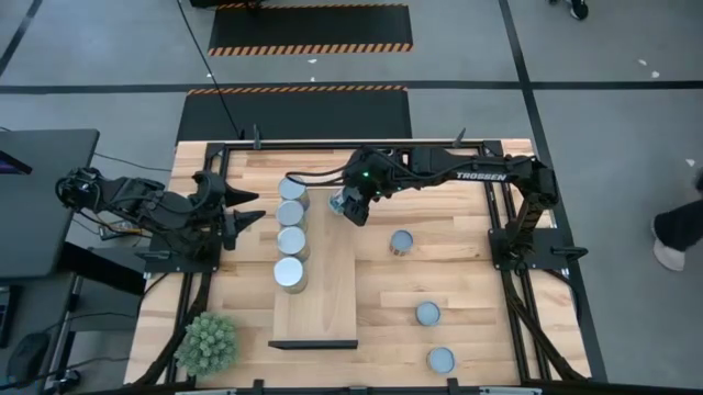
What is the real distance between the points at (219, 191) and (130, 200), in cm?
15.2
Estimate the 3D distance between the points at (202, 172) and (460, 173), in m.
0.49
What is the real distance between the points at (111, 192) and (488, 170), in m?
0.69
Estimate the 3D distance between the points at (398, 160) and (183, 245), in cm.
59.2
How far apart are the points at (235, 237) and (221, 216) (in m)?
0.07
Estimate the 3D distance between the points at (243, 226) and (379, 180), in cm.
29.3
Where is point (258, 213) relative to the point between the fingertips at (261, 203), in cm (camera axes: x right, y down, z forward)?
0.2, 2.0, -3.4
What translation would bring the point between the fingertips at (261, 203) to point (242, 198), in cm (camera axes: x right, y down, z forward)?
-4.4, -1.2, 0.2
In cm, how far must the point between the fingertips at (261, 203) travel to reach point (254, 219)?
4.6
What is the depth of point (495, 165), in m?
0.65
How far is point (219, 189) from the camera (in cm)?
65.1
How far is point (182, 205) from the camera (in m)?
0.59
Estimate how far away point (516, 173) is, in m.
0.64
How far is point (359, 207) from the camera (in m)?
0.77
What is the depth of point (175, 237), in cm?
89.0
